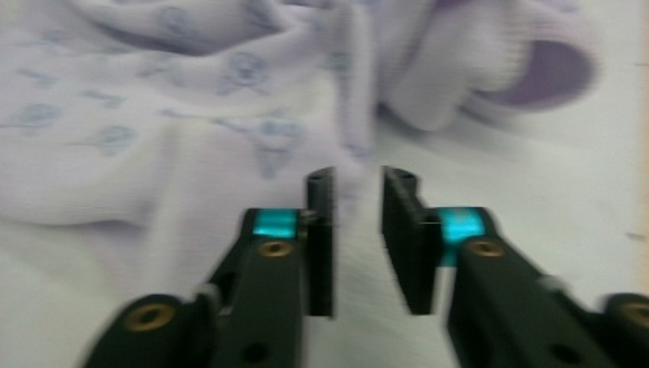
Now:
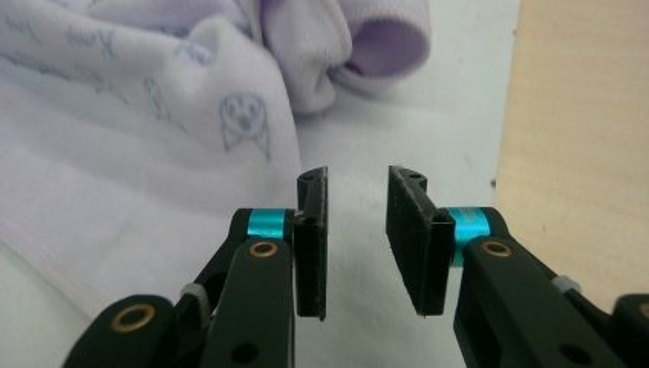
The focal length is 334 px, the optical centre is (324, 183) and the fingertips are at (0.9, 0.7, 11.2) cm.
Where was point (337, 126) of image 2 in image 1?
[446, 147]
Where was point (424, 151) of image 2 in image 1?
[549, 187]
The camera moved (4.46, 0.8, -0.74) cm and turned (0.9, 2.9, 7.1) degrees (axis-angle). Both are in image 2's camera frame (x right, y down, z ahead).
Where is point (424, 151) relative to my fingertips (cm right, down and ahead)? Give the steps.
Match in image 1: (549, 187)
Lens distortion: small
With the camera's turn undone = (549, 187) rotated by (-0.9, -2.9, -7.1) degrees = (524, 166)
Parallax in x = 524 - 424 = 100 px
Pixels from centre = 524 - 324 = 200 px
Depth = (focal length · move right - pixels from centre · move ahead) / parallax = (334 · 4.46 - 200 · (-0.74)) / 100 = (1489.64 - (-148)) / 100 = 1637.64 / 100 = 16.4 cm
Right of the camera = (x - centre x) · depth / focal length = (424 - 324) · 16.4 / 334 = 4.9 cm
Down from the camera = (y - centre y) · depth / focal length = (151 - 183) · 16.4 / 334 = -1.6 cm
Offset = (right, down, depth) - fingertips = (4.9, -1.6, 16.4) - (0.9, 0.7, 11.2) = (4.0, -2.3, 5.2) cm
If I closed now, would that point be between the fingertips? no
